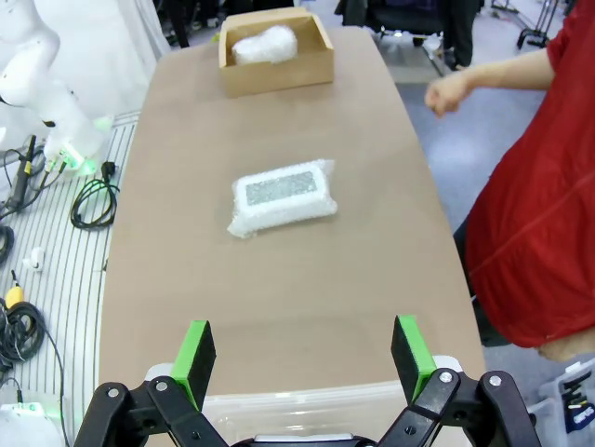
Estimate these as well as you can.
Give me the range from the camera to the dark printed label at (281,188). Measure in inches. Leave out the unit.
Answer:
20.5
closer one? the open cardboard box at (280,68) / the surface at (113,290)
Answer:
surface at (113,290)
Check whether the distance from the camera to the surface at (110,31) is below 100 in. Answer yes or no.
Answer:
yes
Find the depth of the surface at (482,35). Measure in inches. Leave out the unit.
Answer:
94.1
Need depth of the surface at (456,175) from the camera. Measure in inches. Leave out the unit.
Answer:
65.9
Given the surface at (377,351) and the surface at (78,339), return the one closer to the camera.
Answer:
surface at (377,351)
Using depth, how far is the dark printed label at (281,188) from the open cardboard box at (280,68)? Measure in inches. Leave out the unit.
Answer:
12.3
What depth does the camera see the surface at (342,277) at? Measure in inches. Leave out the unit.
Answer:
19.8
